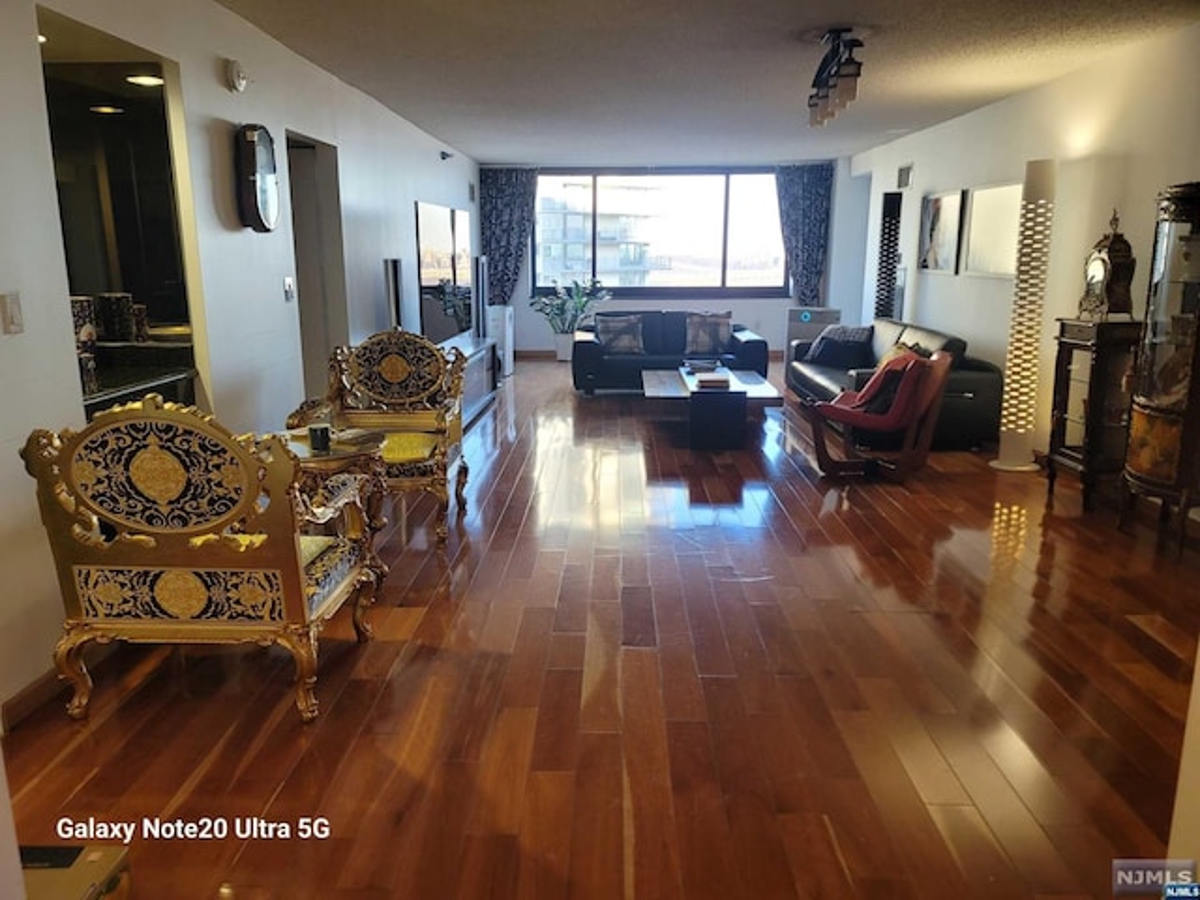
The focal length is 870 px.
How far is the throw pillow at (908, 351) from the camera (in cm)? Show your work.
Opposite edges: (880, 359), (933, 353)
Actual span ≈ 37.0 cm
Span in pixels = √((933 − 880)² + (359 − 353)²) = 53 px
Distance from the camera = focal length × actual span / span in pixels = 870 × 37.0 / 53 = 607.4 cm
